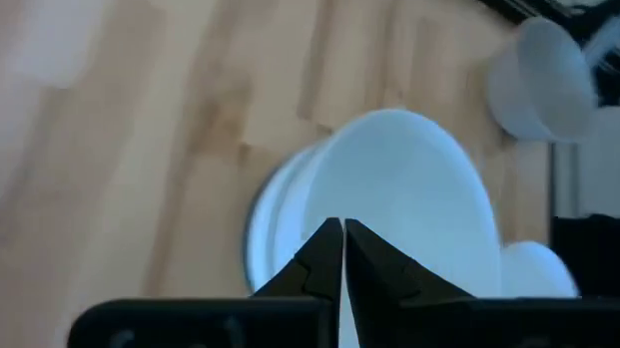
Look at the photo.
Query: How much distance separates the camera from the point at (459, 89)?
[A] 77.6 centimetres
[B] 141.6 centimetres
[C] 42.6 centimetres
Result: [C]
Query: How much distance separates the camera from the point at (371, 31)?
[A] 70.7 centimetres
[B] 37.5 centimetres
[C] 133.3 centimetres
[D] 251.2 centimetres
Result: [B]
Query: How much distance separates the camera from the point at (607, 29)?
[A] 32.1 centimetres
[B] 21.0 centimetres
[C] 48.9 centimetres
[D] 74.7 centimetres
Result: [C]
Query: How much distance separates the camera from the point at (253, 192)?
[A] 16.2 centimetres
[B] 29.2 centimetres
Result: [B]
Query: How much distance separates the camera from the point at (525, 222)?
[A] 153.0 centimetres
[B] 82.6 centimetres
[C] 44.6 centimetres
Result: [C]
